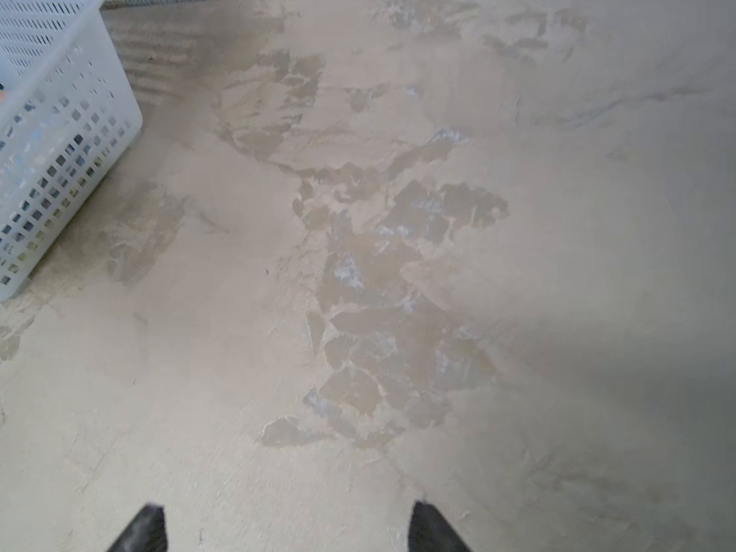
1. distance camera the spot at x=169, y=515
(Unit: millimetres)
Roughly 208mm.
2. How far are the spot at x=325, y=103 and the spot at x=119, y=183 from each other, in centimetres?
It's about 18.8cm.
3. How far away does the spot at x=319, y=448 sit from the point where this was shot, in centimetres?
The depth is 20.9cm.
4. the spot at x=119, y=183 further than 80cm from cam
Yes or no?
No.
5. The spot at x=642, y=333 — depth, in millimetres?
206mm, roughly.
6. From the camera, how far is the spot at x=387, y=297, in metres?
Depth: 0.239m.
